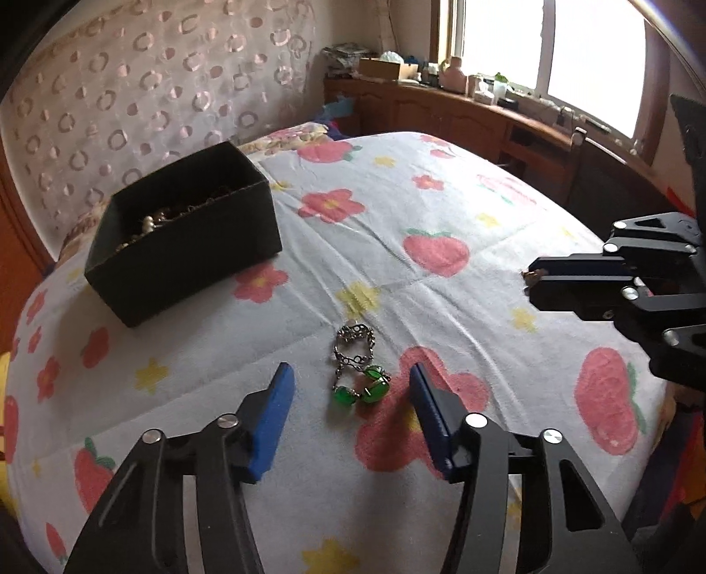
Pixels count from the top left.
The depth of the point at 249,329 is 5.7 in.
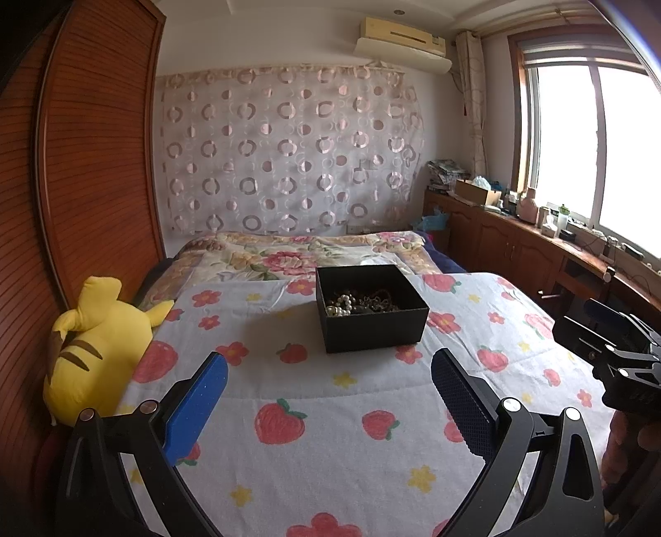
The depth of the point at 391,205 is 85.9 in.
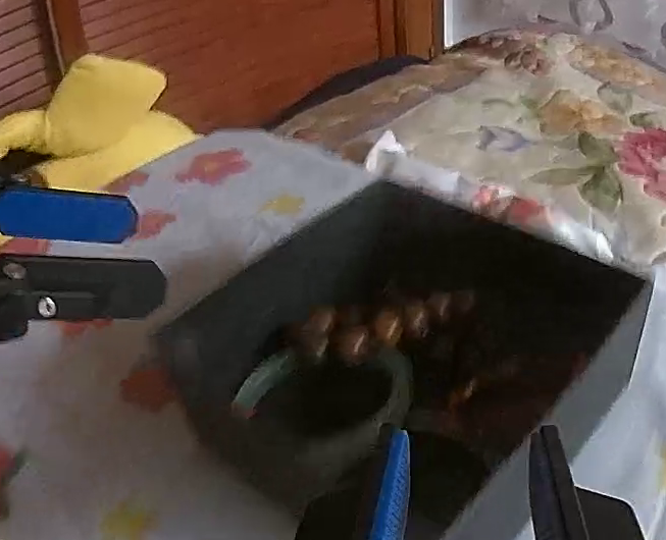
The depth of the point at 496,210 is 27.7 in.
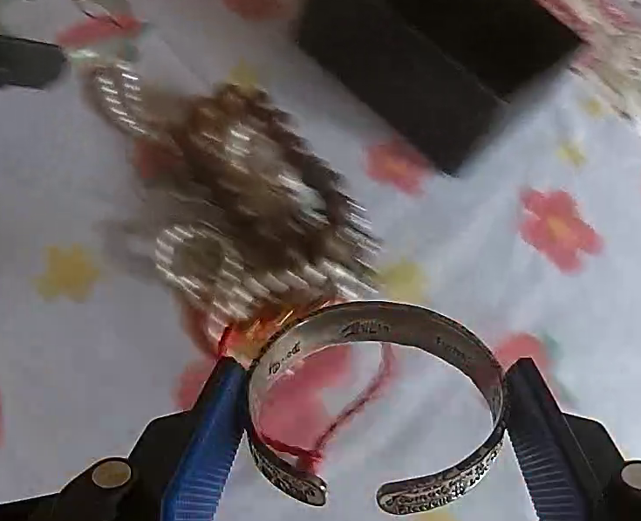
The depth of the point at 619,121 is 13.7 in.
